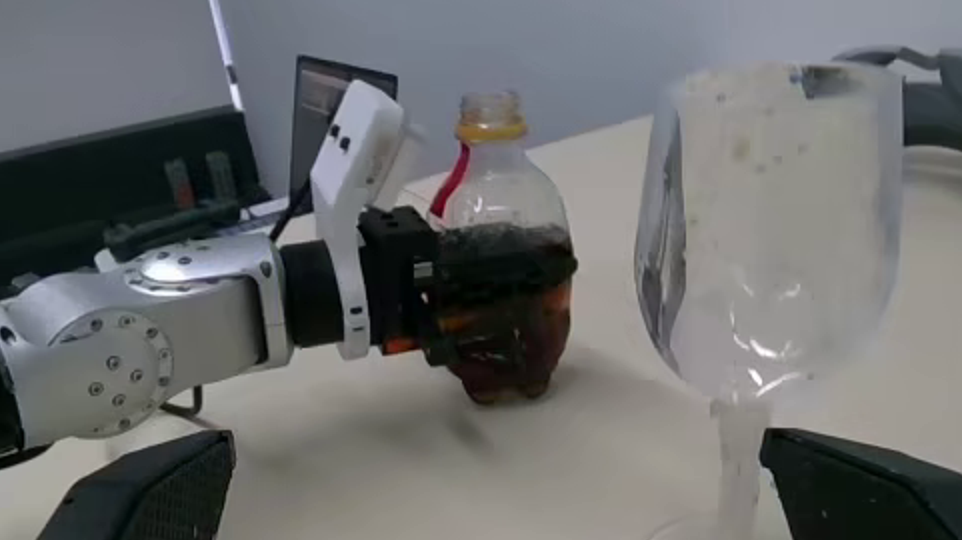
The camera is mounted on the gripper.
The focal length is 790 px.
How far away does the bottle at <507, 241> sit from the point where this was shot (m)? 0.376m from the camera.
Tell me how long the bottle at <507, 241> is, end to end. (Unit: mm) I'd say 150mm.
